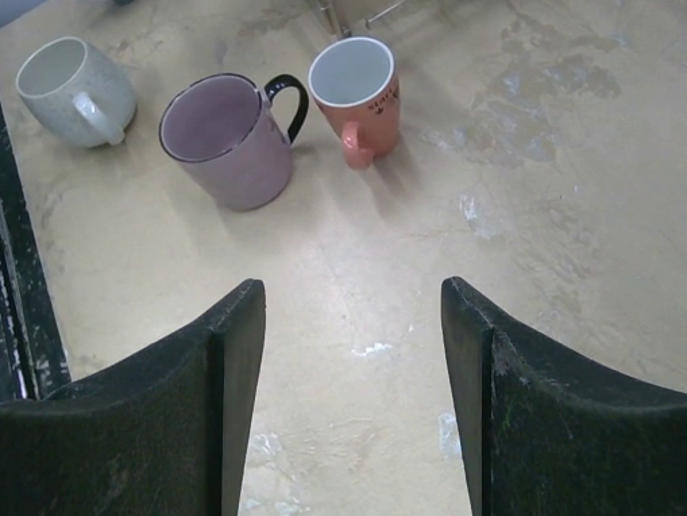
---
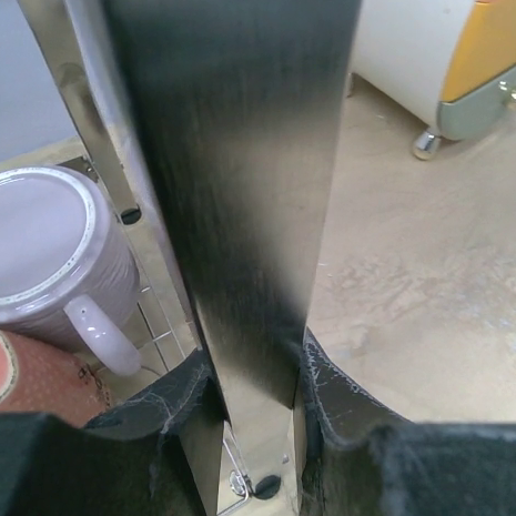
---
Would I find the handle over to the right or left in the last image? left
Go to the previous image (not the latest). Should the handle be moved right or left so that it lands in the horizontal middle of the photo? right
